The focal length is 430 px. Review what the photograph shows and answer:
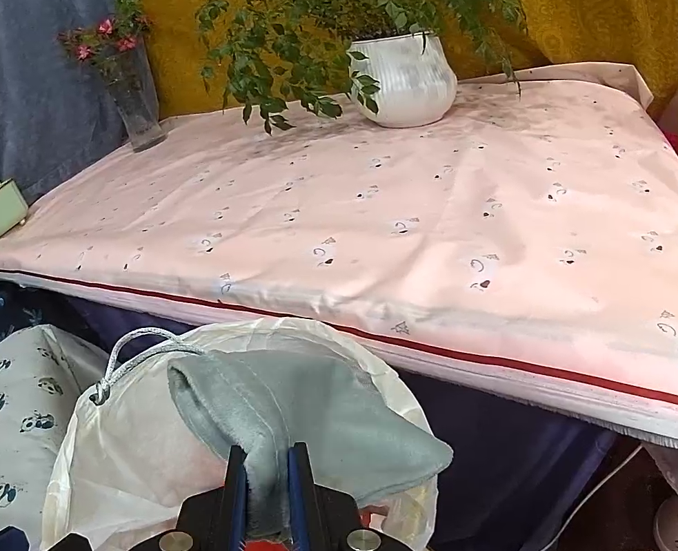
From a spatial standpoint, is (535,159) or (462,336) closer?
(462,336)

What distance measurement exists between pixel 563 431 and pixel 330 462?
430 millimetres

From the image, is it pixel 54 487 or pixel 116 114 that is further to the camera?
pixel 116 114

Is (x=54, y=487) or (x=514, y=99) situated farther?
(x=514, y=99)

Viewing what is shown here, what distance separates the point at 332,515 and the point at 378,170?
0.426 m

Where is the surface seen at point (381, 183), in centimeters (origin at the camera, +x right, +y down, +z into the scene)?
(4.6, -9.6, 43.7)

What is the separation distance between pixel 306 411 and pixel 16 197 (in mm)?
1009

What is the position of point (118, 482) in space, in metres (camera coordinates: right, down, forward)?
(-0.162, 0.151, 0.260)

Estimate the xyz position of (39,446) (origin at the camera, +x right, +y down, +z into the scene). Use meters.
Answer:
(-0.244, 0.133, 0.267)

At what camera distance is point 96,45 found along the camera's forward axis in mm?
833

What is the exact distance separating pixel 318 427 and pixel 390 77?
1.718ft

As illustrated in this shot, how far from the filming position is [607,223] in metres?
0.309

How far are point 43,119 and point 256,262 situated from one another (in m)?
1.037

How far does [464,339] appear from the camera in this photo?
0.779 ft

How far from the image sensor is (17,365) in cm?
37.8

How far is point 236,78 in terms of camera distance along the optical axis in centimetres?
55.7

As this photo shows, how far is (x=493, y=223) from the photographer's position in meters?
0.328

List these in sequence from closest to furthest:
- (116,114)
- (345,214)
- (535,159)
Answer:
(345,214), (535,159), (116,114)

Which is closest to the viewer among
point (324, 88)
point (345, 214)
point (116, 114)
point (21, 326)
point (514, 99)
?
point (345, 214)

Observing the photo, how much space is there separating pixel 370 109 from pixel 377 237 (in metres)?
0.315

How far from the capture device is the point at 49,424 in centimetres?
29.8

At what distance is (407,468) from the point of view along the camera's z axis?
12.5cm

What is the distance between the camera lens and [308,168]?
0.525 metres
